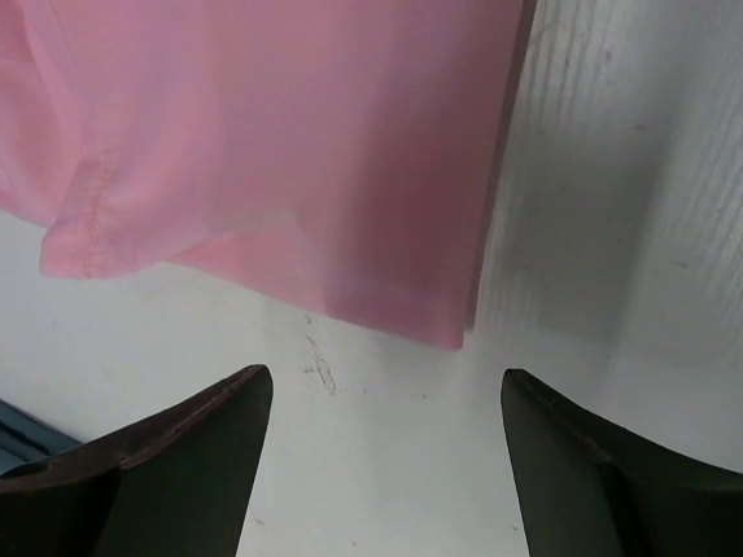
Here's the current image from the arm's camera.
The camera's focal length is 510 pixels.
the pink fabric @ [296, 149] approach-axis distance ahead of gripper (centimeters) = 6.8
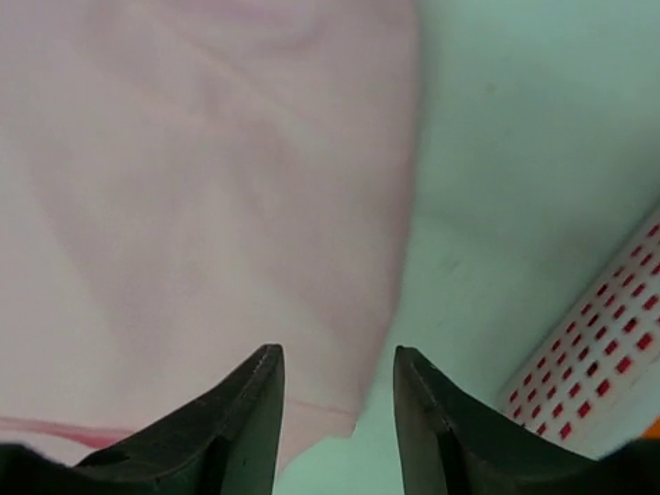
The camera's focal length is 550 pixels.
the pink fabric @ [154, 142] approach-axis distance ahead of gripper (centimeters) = 10.1
